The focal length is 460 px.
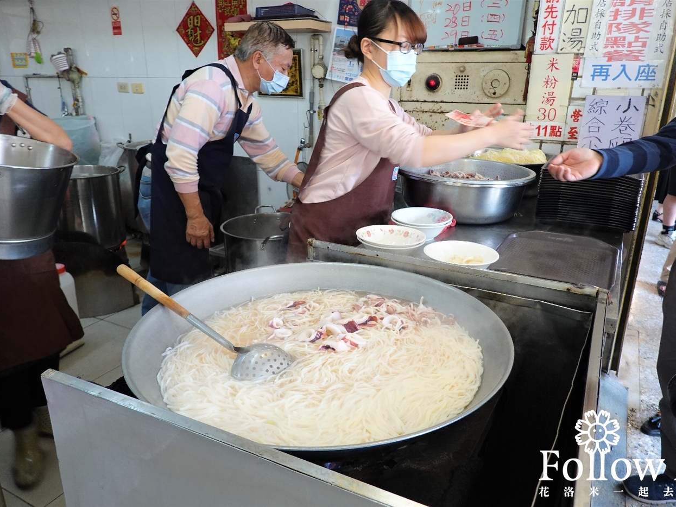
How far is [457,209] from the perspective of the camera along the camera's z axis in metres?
2.50

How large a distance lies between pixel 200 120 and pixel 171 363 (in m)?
1.74

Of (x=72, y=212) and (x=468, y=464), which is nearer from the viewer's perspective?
(x=468, y=464)

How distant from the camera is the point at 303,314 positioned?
61.0 inches

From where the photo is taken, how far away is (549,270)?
1.72 m

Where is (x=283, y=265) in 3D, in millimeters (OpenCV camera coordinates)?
(-193, 44, 1645)

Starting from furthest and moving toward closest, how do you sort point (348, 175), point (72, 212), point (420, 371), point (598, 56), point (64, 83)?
point (64, 83) > point (72, 212) > point (598, 56) > point (348, 175) > point (420, 371)

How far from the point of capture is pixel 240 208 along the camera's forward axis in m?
5.25

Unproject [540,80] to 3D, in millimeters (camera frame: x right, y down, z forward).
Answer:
(1554, -1326, 3499)

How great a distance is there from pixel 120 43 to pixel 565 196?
5234 millimetres

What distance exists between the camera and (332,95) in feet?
14.7

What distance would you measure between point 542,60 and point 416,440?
345 cm

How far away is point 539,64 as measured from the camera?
137 inches

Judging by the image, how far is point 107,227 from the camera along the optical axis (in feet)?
14.8

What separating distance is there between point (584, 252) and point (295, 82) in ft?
11.4

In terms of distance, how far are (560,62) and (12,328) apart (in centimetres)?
387

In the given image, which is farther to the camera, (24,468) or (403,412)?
(24,468)

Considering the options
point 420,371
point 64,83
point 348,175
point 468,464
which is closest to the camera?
point 468,464

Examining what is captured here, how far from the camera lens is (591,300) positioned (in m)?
1.33

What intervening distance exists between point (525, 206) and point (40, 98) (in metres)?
6.53

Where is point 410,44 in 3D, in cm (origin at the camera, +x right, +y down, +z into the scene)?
(34, -98, 215)

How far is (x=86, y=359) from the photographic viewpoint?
11.6ft

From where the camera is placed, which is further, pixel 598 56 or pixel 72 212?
pixel 72 212
